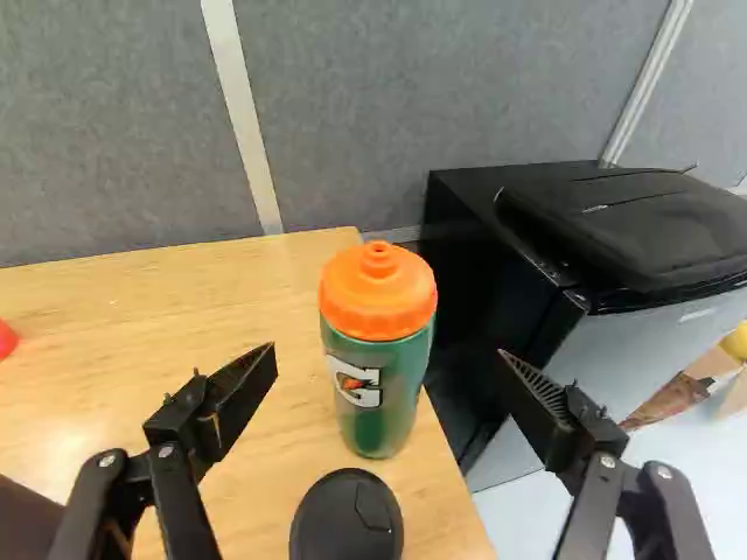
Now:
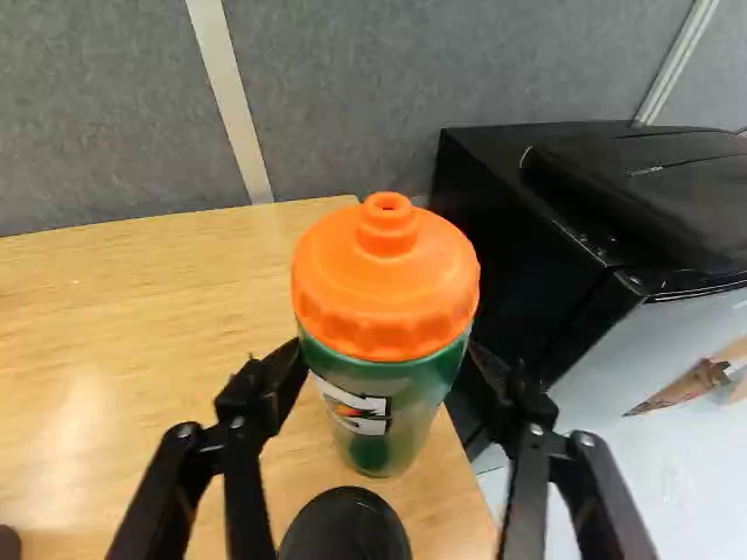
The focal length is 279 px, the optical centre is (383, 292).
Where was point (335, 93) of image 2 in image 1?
[339, 144]
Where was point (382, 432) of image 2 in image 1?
[377, 403]
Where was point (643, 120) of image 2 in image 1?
[609, 160]
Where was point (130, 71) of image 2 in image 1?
[169, 127]
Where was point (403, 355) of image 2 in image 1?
[388, 337]
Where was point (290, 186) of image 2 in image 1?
[298, 219]
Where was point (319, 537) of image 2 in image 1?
[326, 507]
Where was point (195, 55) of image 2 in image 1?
[224, 115]
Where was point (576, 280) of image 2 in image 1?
[538, 298]
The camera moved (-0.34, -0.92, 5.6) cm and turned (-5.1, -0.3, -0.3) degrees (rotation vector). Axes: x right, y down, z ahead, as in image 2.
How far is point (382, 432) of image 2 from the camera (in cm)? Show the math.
Same point in image 1: (377, 403)
Lens distortion: small
With the camera's turn undone = (377, 403) rotated by (5.1, 0.3, 0.3) degrees = (378, 375)
Shift in y = 375 − 432 = -57 px
Pixels from centre = 375 − 292 = 83 px
Depth = (focal length × move down − pixels from centre × move ahead) / shift = (279 × (-0.92) − 83 × 5.6) / (-57) = (-256.68 − 464.8) / (-57) = -721.48 / (-57) = 12.7 cm
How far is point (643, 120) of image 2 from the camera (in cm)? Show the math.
Same point in image 1: (609, 160)
Lens distortion: too large to triangulate
Depth by eye ≈ 57.9 cm
